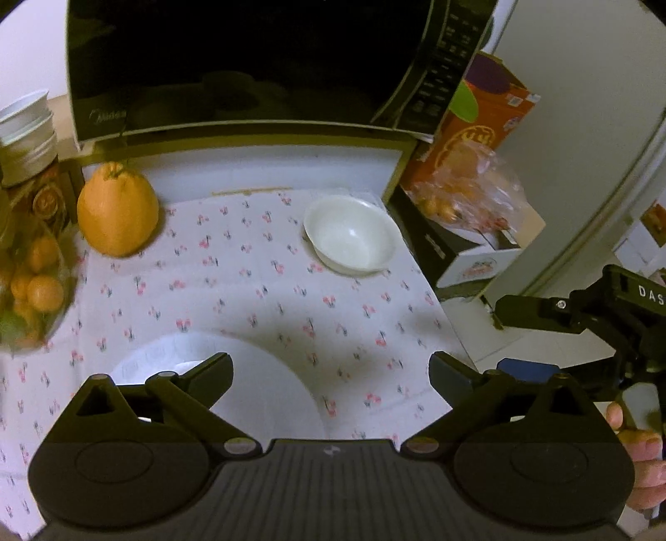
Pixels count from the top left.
* **line length the small white bowl located at (352, 235) to the cherry-print tablecloth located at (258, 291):** 5.6 inches.
* **the small white bowl width (real):** 4.2 inches.
* **Euclidean distance the large orange fruit located at (117, 217) to the black microwave located at (250, 63):** 7.3 inches.
* **estimated depth of the large orange fruit:** 9.2 inches.
